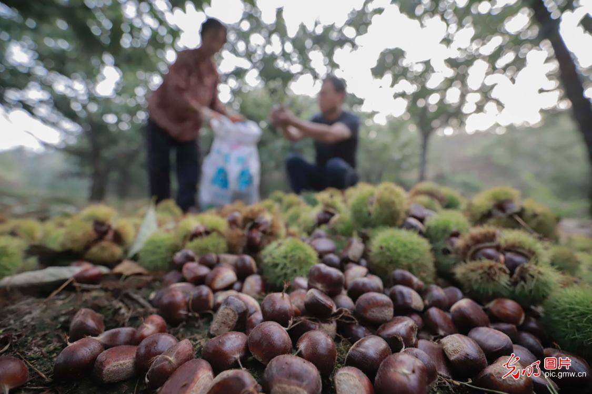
### Range to the dark blue trousers near (x=162, y=166), in m? A rough figure will do. Number only.
2.6

### Report the depth value at the plaid shirt. (Unit: m) A rough figure will do. Number only.
2.4

### 1 metre wide hole, the white plastic sack pass or not
Write 1 for yes and 0 for no.
1

### With the gripper opened to 0.6 metres, will the dark blue trousers near (x=162, y=166) fit between the fingers? Write 1 for yes and 0 for no.
1

### Does a 1.1 metres opening suffice to grasp the plaid shirt across its width? Write 1 for yes and 0 for no.
1

